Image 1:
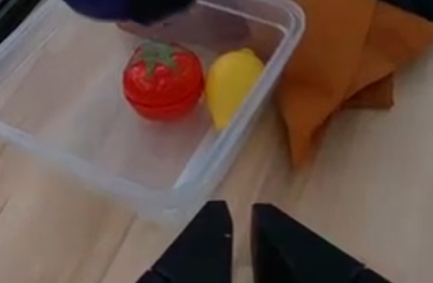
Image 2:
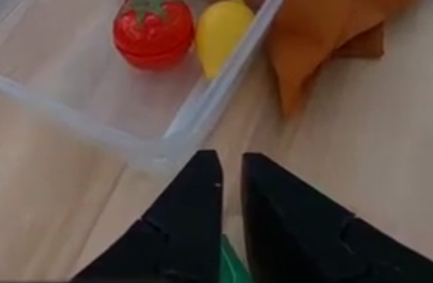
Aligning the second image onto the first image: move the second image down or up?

down

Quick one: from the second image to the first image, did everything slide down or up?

down

